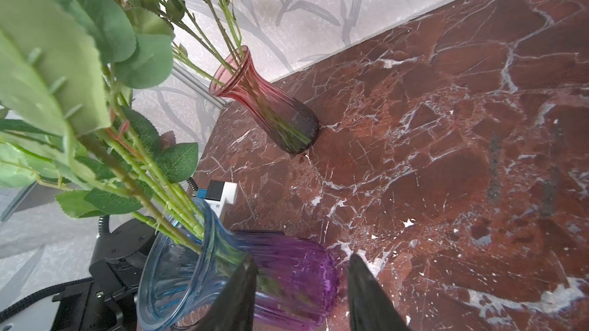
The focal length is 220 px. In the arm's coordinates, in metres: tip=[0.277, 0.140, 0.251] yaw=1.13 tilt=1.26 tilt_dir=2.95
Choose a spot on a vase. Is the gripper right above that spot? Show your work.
Vase: pixel (285, 118)
Where the gripper would land: (434, 308)
Offset right in the image: about -0.142 m
Offset up in the image: about 0.286 m
Image right, in the arm's axes = (cos(yaw), sin(yaw)) = (cos(1.13), sin(1.13)) = (0.427, 0.904)
Image up, in the arm's axes = (-sin(yaw), cos(yaw)) = (-0.904, 0.427)
Move = offset right * image right + offset up * image up = -0.142 * (0.427, 0.904) + 0.286 * (-0.904, 0.427) = (-0.319, -0.006) m
Target = tip + move = (0.277, 0.140) + (-0.319, -0.006) = (-0.042, 0.134) m
Distance to move = sqrt((-0.319)^2 + (-0.006)^2) = 0.319 m
Lined up (within 0.02 m)? 0.319 >= 0.02, so no
